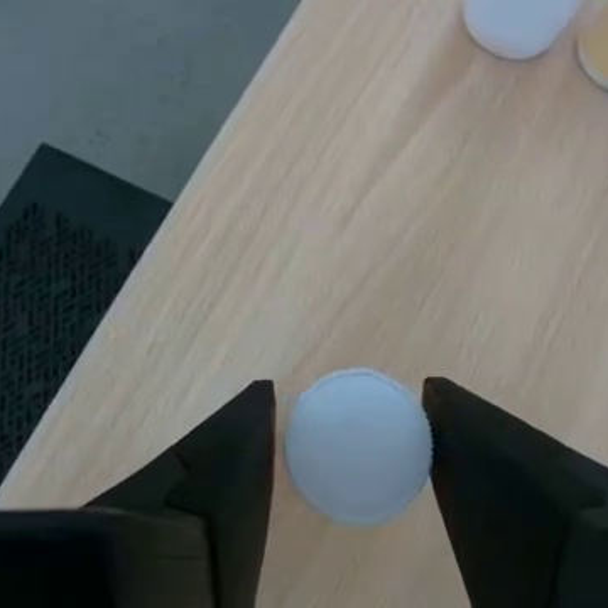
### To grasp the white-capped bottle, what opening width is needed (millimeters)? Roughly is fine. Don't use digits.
Twenty-five millimetres.

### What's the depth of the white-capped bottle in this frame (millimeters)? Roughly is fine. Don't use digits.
Ninety-two millimetres.

